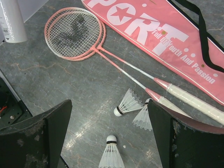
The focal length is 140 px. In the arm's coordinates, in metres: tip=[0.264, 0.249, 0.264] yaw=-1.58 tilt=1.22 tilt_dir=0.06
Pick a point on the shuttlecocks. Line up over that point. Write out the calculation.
Shuttlecocks: pixel (127, 103)
Spot straight below the gripper: (128, 121)
Gap right in the image ≈ 0.006 m
Gap up in the image ≈ 0.043 m
Image right, in the arm's axes = (cos(yaw), sin(yaw)) = (cos(-1.58), sin(-1.58)) = (-0.009, -1.000)
Image up, in the arm's axes = (-sin(yaw), cos(yaw)) = (1.000, -0.009)
Move = gap right * image right + gap up * image up = 0.006 * (-0.009, -1.000) + 0.043 * (1.000, -0.009) = (0.043, -0.006) m
Goal = tip + move = (0.264, 0.249) + (0.043, -0.006) = (0.307, 0.243) m
Distance to move = sqrt(0.043^2 + (-0.006)^2) = 0.043 m
Lined up before moving (within 0.02 m)? 0.043 >= 0.02, so no
